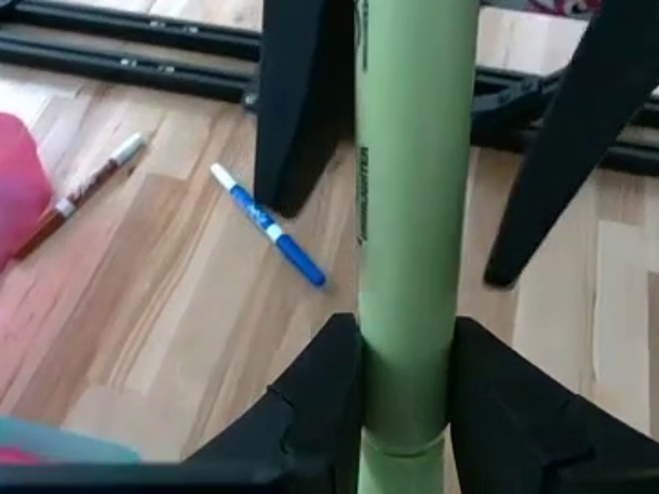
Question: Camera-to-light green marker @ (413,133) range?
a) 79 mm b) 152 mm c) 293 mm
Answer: a

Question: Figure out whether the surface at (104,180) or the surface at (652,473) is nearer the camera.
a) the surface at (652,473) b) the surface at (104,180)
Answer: a

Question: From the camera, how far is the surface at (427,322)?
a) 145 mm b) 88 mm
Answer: b

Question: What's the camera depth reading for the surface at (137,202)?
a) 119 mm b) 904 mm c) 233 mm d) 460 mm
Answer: d

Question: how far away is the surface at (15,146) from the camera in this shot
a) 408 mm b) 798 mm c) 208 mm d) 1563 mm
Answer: a

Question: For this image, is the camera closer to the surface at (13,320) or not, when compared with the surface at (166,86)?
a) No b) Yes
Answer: b

